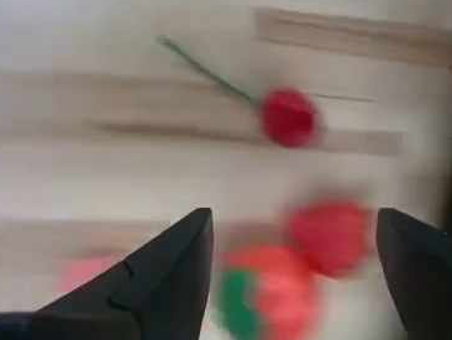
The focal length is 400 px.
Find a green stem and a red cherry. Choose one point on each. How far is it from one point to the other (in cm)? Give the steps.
Green stem: at (163, 40), depth ≈ 14.1 cm
Red cherry: at (289, 115), depth ≈ 15.4 cm
Offset across the image ≈ 5.2 cm
Depth offset = 15.4 - 14.1 = 1.3 cm
Straight-line distance = √(offset across the image² + depth offset²) = √(5.2² + 1.3²) = 5.4 cm
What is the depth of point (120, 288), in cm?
6.2
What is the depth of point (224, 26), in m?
0.143
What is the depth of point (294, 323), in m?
0.155
